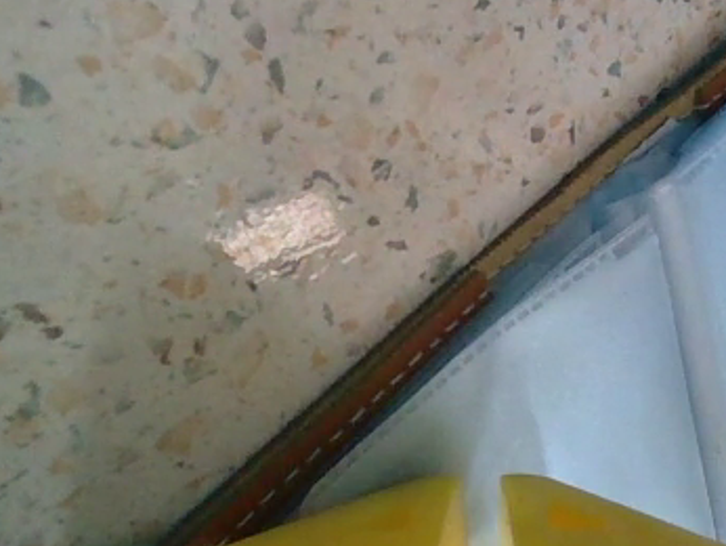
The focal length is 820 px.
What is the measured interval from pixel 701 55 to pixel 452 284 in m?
0.057

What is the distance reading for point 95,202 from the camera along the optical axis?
0.068m

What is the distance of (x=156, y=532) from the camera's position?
0.082 m

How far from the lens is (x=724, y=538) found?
5.38 inches

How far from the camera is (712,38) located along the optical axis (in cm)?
11.6

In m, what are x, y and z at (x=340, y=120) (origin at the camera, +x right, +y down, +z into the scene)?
(-0.002, -0.015, 0.080)

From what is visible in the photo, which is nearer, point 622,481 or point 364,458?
point 364,458

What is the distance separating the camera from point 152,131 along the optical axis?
0.070 meters

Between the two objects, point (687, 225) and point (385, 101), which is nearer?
point (385, 101)

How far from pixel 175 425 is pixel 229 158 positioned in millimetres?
25

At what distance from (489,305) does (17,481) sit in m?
0.051

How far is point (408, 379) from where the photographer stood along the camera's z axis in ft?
0.300

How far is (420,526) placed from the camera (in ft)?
0.254

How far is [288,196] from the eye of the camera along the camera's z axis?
7.9 cm

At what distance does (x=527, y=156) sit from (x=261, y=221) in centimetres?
3.7

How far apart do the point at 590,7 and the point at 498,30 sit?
0.017 metres

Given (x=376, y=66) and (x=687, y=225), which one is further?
(x=687, y=225)

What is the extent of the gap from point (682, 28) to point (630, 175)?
1.03 inches

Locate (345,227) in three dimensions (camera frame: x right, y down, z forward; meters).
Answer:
(-0.002, -0.005, 0.085)

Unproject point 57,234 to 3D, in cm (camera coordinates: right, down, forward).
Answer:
(-2.4, -0.3, 6.7)

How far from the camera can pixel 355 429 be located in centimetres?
8.9
